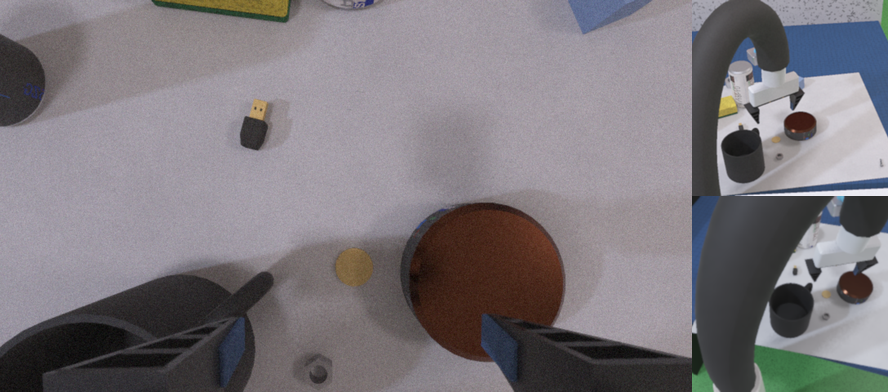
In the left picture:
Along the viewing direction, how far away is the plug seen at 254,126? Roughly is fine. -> I'd say 21 cm.
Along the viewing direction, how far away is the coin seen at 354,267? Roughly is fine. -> I'd say 22 cm.
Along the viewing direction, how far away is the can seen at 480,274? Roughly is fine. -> I'd say 19 cm.
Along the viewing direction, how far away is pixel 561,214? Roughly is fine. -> I'd say 22 cm.
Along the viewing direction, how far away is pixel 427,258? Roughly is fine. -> I'd say 19 cm.
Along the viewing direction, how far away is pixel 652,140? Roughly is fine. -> I'd say 23 cm.
